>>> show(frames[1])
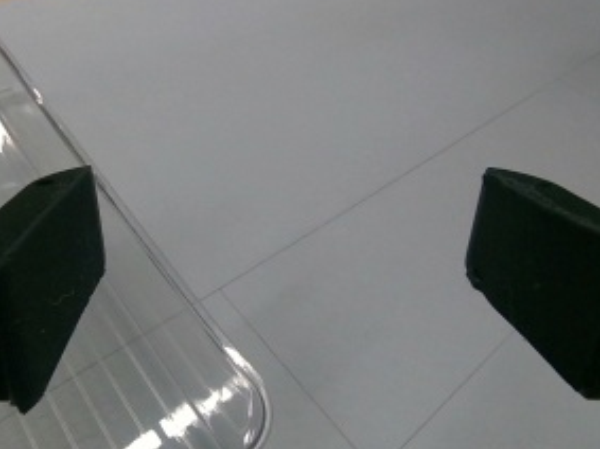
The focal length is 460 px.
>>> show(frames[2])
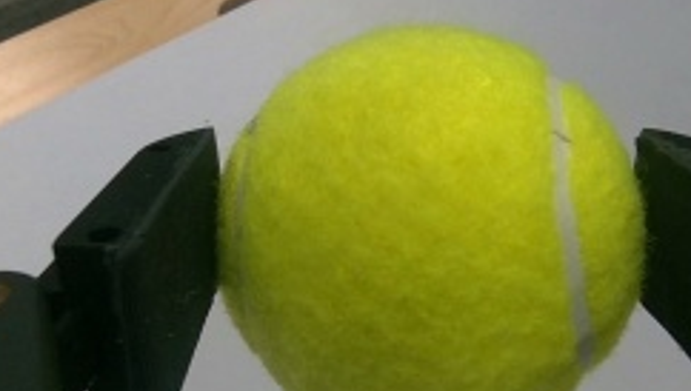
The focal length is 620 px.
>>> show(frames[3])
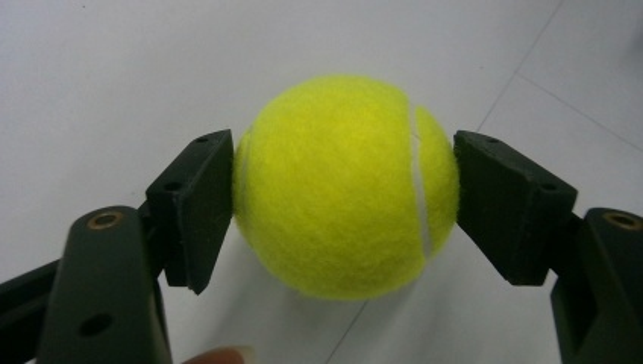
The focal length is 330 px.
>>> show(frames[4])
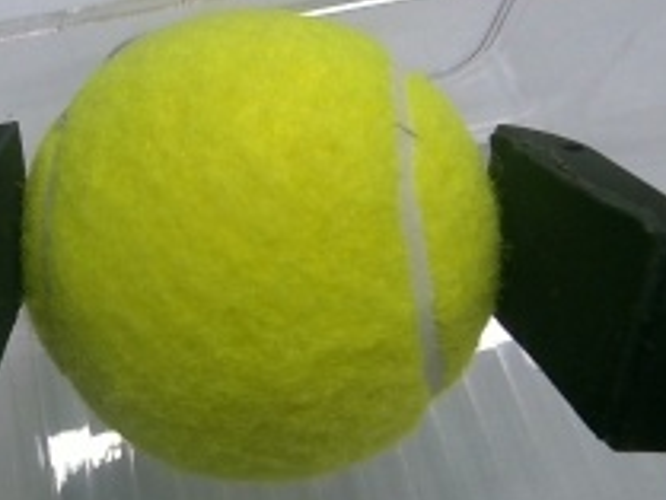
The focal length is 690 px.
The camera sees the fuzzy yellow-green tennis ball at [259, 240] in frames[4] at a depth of 6.6 cm.
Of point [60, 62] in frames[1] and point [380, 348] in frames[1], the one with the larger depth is point [60, 62] in frames[1].
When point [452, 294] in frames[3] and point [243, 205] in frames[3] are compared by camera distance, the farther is point [452, 294] in frames[3].
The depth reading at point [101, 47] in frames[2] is 43.8 cm.
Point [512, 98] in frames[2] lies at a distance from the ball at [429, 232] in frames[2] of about 1.9 cm.
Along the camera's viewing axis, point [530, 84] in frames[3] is 16.4 cm out.
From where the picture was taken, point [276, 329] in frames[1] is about 18.8 cm away.
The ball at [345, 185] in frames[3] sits 6.6 cm from the camera.
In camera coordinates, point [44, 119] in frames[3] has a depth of 13.9 cm.
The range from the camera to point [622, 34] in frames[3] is 17.9 cm.
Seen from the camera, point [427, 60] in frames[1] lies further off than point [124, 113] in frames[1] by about 8.7 cm.
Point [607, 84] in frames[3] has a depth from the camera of 16.8 cm.
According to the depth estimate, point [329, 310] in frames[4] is 6.9 cm from the camera.
